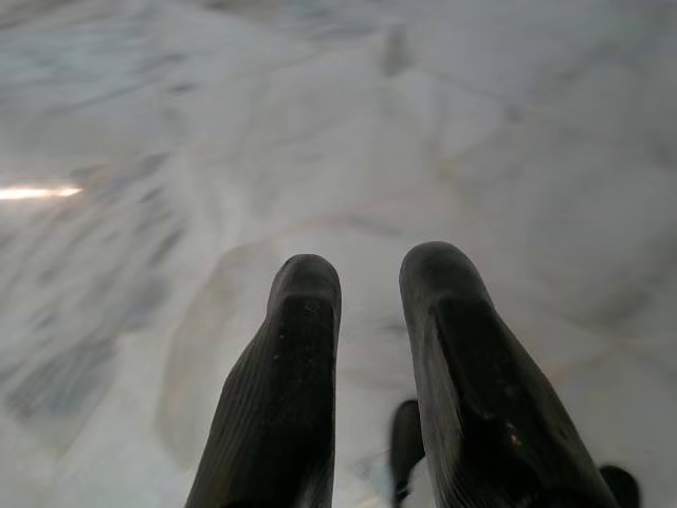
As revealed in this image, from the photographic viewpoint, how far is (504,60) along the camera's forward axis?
800 millimetres

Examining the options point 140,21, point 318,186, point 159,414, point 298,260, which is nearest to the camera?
point 298,260

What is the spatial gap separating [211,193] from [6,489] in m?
0.560

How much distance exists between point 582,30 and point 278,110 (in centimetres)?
59.7

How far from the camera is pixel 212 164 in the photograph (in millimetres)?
776

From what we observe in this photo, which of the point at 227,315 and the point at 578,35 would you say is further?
the point at 578,35

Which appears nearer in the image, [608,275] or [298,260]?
[298,260]

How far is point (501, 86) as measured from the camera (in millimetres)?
792

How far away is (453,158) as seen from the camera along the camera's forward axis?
0.772 m

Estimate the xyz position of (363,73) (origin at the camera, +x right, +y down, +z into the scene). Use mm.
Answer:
(33, -346, 797)

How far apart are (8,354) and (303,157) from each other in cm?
61.1

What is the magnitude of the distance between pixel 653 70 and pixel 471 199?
42.4cm

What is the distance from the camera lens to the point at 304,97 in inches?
31.20

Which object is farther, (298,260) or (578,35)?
(578,35)

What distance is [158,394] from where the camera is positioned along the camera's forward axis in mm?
668

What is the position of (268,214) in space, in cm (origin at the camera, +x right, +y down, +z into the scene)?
(-13.6, -7.7, 75.2)

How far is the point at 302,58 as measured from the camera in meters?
0.810

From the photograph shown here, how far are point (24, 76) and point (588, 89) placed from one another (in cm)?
110.0

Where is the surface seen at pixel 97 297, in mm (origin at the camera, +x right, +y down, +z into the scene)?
(-432, 69, 740)

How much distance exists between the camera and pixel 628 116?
0.783 m

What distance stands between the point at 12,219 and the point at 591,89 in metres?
1.106

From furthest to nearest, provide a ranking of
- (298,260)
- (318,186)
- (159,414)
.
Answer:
(318,186), (159,414), (298,260)

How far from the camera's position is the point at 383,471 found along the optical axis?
23.99 inches
